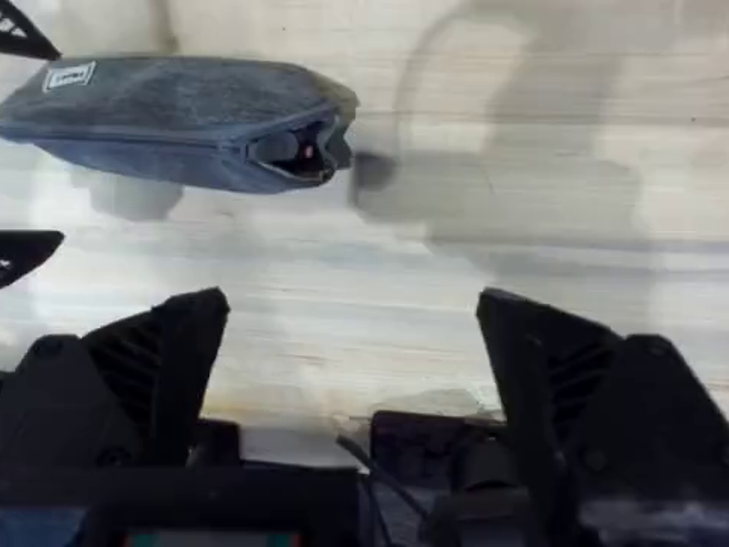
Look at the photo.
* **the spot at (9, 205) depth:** 46.6 centimetres
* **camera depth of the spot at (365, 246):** 43.4 centimetres
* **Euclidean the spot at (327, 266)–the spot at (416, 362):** 10.9 centimetres
